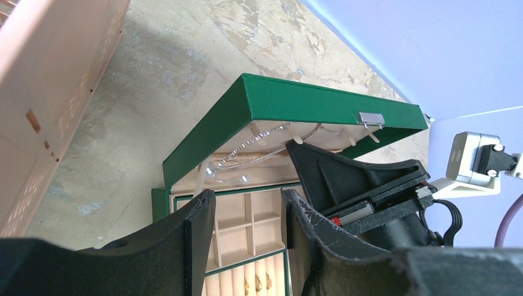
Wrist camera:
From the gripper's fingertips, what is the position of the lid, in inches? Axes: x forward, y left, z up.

(0.2, -0.4, 1.9)

